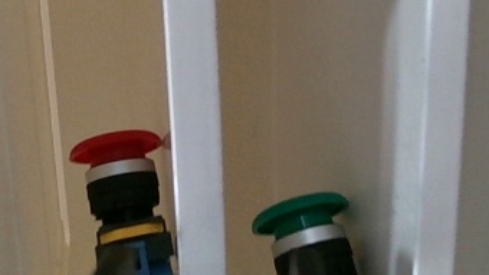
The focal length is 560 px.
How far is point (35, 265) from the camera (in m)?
0.246
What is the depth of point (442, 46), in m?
0.145
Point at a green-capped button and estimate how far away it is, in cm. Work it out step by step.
Location: (305, 210)
Opposite edges: (252, 228), (347, 200)
Apparent span = √((347 - 252)² + (228 - 200)²) = 99 px
Actual span ≈ 3.7 cm
Distance from the camera = focal length · actual span / apparent span = 560 · 3.7 / 99 = 20.9 cm
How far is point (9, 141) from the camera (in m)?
0.218
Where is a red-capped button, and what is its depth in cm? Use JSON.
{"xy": [114, 146], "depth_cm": 20.8}
